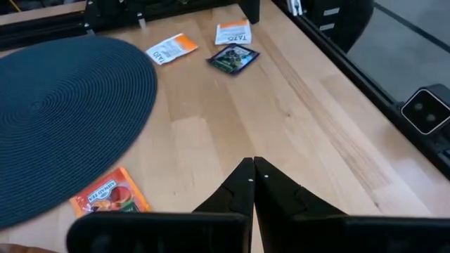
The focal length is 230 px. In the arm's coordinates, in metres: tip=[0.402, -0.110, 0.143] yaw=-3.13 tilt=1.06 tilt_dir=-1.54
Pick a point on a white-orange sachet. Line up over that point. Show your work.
White-orange sachet: at (171, 48)
Spot straight below the gripper: (244, 246)
Offset right in the image ≈ -0.118 m
Offset up in the image ≈ 0.330 m
Image right, in the arm's axes = (cos(yaw), sin(yaw)) = (cos(-3.13), sin(-3.13)) = (-1.000, -0.012)
Image up, in the arm's axes = (-sin(yaw), cos(yaw)) = (0.012, -1.000)
Move = offset right × image right + offset up × image up = -0.118 × (-1.000, -0.012) + 0.330 × (0.012, -1.000) = (0.122, -0.329) m
Goal = tip + move = (0.402, -0.110) + (0.122, -0.329) = (0.524, -0.439) m
Length of the move = √(0.122² + (-0.329)²) = 0.351 m
Lined up before the move (within 0.02 m)? 0.351 ≥ 0.02, so no
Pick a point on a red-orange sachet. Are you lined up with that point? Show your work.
Red-orange sachet: at (109, 198)
Spot straight below the gripper: (244, 246)
Offset right in the image ≈ -0.147 m
Offset up in the image ≈ 0.049 m
Image right, in the arm's axes = (cos(yaw), sin(yaw)) = (cos(-3.13), sin(-3.13)) = (-1.000, -0.012)
Image up, in the arm's axes = (-sin(yaw), cos(yaw)) = (0.012, -1.000)
Move = offset right × image right + offset up × image up = -0.147 × (-1.000, -0.012) + 0.049 × (0.012, -1.000) = (0.148, -0.047) m
Goal = tip + move = (0.402, -0.110) + (0.148, -0.047) = (0.550, -0.157) m
Length of the move = √(0.148² + (-0.047)²) = 0.155 m
Lined up (within 0.02 m)? 0.155 ≥ 0.02, so no
